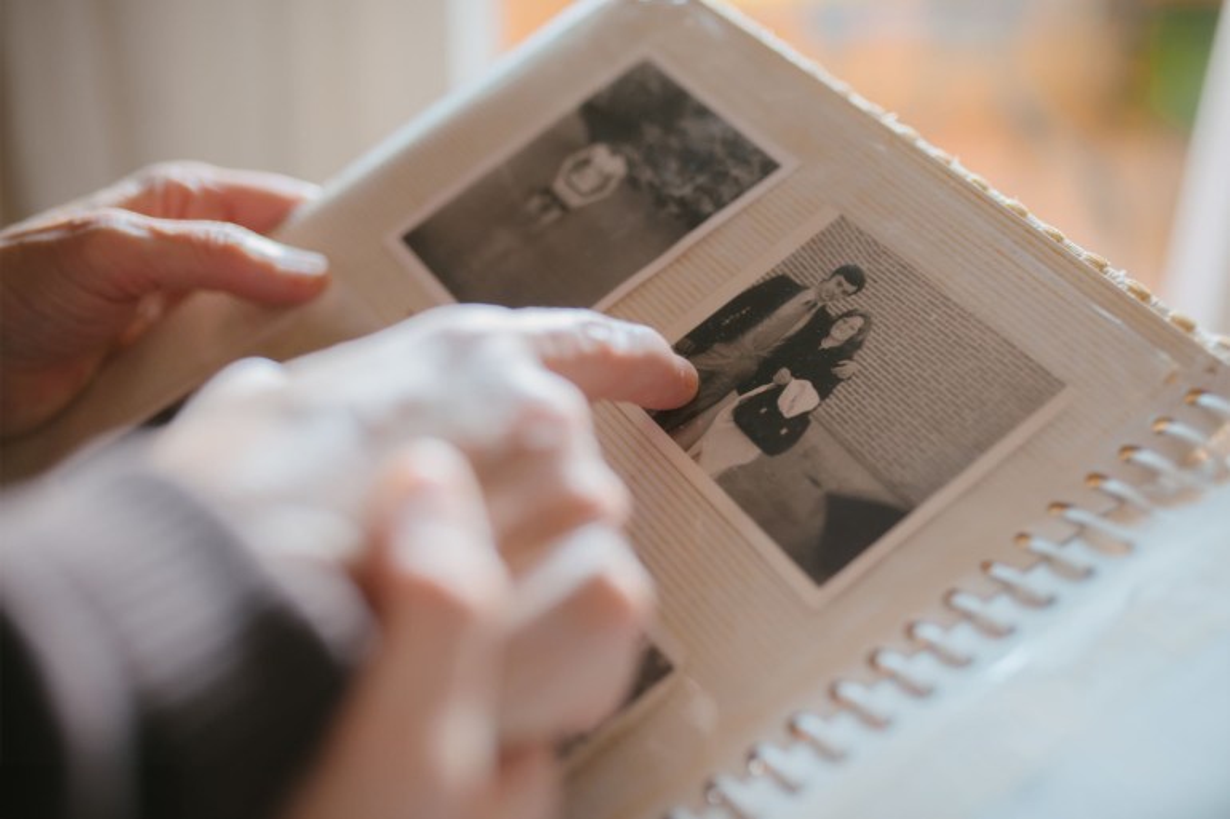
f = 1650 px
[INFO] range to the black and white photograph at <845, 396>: 39.9 cm
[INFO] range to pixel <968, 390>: 39.1 cm
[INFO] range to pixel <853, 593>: 37.4 cm
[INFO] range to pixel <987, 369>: 39.3 cm
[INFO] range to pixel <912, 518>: 37.9 cm
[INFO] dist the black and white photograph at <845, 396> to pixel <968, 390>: 2.9 cm
